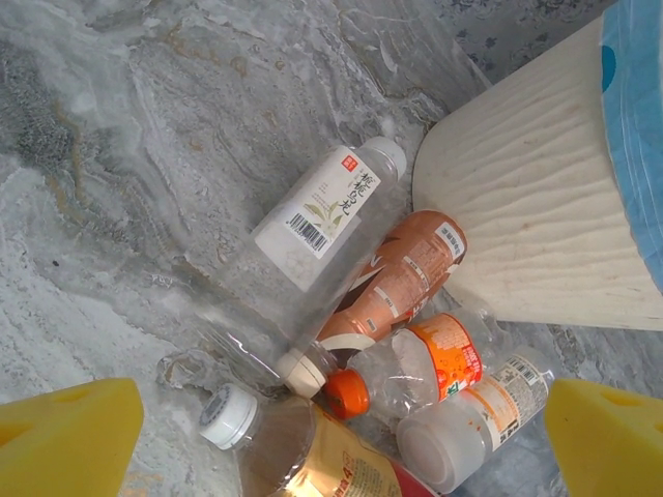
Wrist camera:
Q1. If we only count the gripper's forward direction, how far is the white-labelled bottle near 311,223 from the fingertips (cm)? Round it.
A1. 16 cm

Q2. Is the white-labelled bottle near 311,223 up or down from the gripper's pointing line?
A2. down

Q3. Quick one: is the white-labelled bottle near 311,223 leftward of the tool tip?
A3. yes

